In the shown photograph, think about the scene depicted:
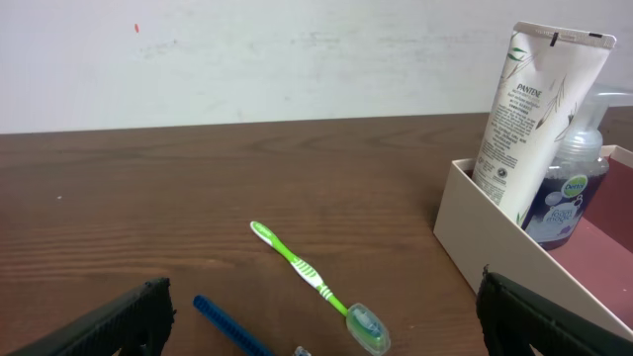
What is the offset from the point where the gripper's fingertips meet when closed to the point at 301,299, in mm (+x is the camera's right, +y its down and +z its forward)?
(-15, 72, 186)

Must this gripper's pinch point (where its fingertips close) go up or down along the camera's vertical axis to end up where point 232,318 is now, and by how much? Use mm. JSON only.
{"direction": "down", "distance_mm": 83}

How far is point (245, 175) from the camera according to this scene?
1.473 ft

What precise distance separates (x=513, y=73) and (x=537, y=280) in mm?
148

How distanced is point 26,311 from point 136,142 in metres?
0.316

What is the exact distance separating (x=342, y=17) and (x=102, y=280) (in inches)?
19.05

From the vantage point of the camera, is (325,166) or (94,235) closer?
(94,235)

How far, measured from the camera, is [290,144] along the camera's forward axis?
0.526m

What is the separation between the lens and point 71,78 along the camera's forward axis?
1.702 feet

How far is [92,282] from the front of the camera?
11.63 inches

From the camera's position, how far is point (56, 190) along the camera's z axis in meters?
0.417

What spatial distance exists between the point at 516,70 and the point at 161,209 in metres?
0.387

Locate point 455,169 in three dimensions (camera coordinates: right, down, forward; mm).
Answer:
(125, -8, 292)

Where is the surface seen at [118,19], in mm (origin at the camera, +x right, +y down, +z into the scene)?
(-304, -242, 481)

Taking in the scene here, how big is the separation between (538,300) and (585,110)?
259 millimetres

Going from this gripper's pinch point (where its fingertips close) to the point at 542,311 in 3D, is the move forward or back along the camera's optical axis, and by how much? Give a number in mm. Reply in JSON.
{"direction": "back", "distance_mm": 26}

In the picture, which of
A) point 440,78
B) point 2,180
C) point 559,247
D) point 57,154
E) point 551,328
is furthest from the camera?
point 440,78

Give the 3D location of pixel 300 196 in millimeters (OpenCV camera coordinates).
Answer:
(-24, 22, 409)

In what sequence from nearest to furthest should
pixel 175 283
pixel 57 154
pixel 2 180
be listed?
1. pixel 175 283
2. pixel 2 180
3. pixel 57 154

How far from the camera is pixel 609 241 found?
0.339m

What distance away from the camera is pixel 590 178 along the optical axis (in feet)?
0.920

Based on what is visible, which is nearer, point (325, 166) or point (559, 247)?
point (559, 247)

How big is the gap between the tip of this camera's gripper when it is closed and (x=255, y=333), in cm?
19.0

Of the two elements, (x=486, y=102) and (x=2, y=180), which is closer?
(x=2, y=180)

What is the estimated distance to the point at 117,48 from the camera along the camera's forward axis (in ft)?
1.651

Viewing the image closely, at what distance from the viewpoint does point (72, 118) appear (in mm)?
554

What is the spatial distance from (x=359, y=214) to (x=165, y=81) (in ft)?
1.320
